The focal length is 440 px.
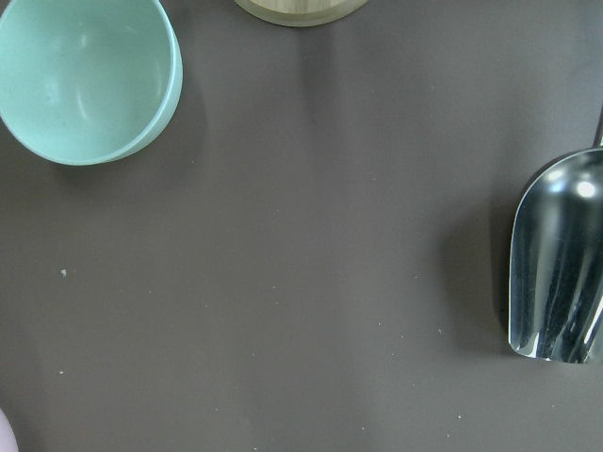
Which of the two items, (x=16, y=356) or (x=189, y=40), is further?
(x=16, y=356)

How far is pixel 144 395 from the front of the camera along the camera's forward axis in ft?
1.134

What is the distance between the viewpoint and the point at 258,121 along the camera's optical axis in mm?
329

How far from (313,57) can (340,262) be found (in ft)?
0.501

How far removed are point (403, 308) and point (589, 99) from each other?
0.631 ft

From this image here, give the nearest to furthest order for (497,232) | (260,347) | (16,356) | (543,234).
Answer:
(543,234) < (497,232) < (260,347) < (16,356)

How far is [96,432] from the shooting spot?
0.352 m

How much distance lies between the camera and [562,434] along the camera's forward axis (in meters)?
0.304

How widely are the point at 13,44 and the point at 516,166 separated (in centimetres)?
35.9

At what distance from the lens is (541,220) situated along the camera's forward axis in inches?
10.92

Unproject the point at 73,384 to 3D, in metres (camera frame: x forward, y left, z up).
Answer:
(0.354, 0.186, -0.130)

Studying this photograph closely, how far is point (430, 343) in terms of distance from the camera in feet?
1.034

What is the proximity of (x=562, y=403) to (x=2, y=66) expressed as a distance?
1.488 feet

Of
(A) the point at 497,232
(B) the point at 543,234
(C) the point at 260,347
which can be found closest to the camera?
(B) the point at 543,234

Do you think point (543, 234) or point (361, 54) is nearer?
point (543, 234)

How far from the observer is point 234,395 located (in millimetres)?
336

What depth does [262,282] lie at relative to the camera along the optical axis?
33.1 centimetres

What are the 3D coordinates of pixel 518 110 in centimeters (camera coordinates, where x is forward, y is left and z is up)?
(30.3, -15.1, 7.9)

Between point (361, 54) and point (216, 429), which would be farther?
point (216, 429)

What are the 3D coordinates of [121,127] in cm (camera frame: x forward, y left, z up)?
(33.2, 13.8, 7.4)

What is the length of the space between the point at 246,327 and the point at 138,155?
0.519 feet

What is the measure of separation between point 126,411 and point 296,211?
0.690 feet

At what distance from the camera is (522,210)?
0.269 metres
